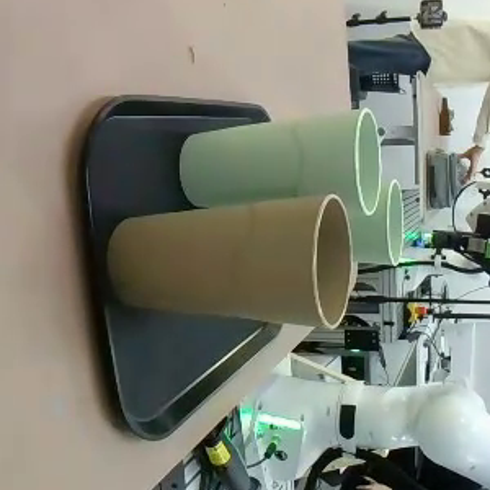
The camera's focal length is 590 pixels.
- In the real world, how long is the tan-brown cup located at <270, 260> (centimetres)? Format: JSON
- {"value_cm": 17.0}
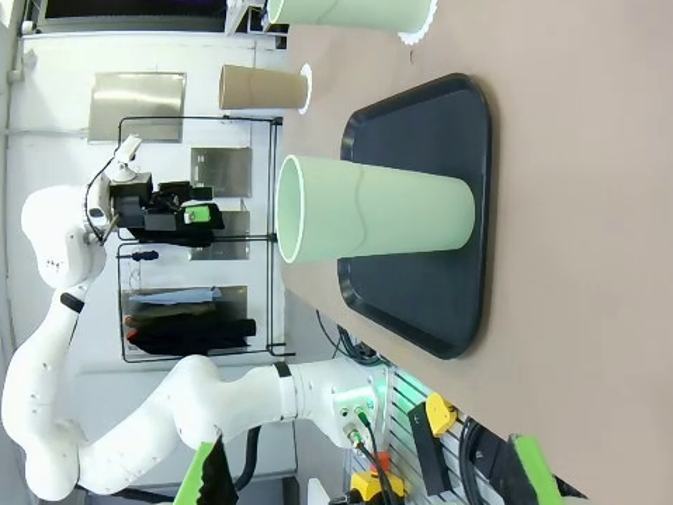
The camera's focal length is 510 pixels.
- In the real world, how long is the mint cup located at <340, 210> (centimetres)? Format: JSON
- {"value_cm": 17.2}
